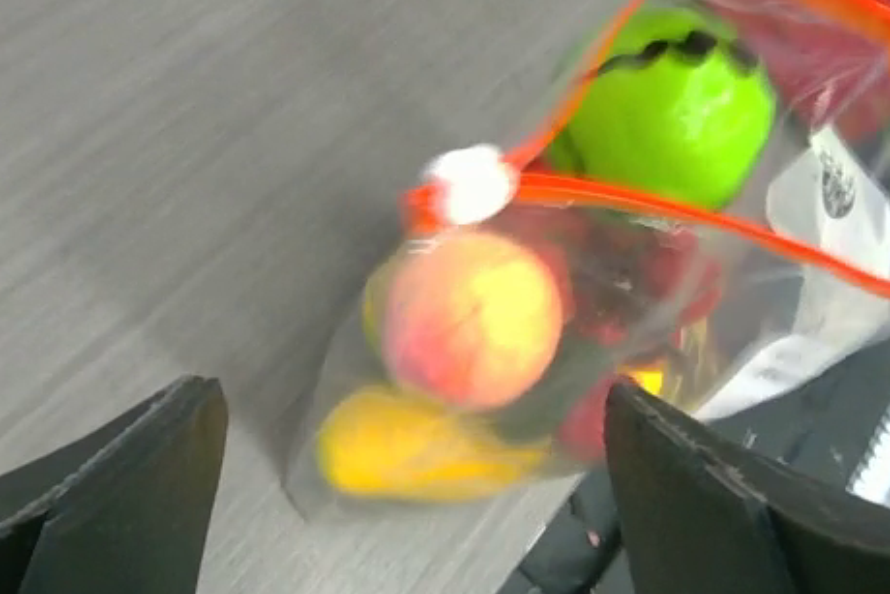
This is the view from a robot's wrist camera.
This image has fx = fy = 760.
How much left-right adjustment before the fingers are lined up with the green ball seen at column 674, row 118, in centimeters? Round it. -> Should be 9 cm to the right.
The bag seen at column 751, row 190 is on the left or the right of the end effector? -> Right, judging by the image.
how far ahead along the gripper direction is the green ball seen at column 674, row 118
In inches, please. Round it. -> 5 in from the fingertips.
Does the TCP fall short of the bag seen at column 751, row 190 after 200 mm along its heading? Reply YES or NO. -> NO
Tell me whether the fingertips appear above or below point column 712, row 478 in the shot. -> The fingertips appear above point column 712, row 478 in the shot.
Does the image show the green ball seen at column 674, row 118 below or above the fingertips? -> In the image, the green ball seen at column 674, row 118 is above the fingertips.
